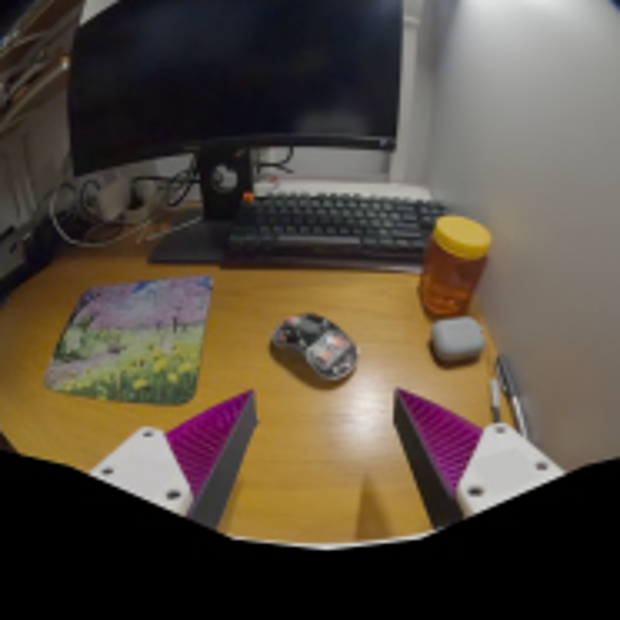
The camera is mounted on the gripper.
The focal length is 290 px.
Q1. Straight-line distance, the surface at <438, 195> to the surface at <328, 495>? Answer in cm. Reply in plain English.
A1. Taking depth into account, the surface at <438, 195> and the surface at <328, 495> are 53.0cm apart.

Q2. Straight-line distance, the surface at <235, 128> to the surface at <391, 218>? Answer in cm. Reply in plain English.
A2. Taking depth into account, the surface at <235, 128> and the surface at <391, 218> are 27.5cm apart.

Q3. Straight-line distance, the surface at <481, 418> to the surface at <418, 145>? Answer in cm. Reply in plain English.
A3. Taking depth into account, the surface at <481, 418> and the surface at <418, 145> are 55.5cm apart.

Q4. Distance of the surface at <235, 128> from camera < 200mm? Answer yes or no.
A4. no

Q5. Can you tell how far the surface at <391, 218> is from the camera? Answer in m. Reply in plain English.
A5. Measured from the camera, the surface at <391, 218> is 0.436m away.

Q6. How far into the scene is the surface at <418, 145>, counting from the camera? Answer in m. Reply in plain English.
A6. The range from the camera to the surface at <418, 145> is 0.533m.

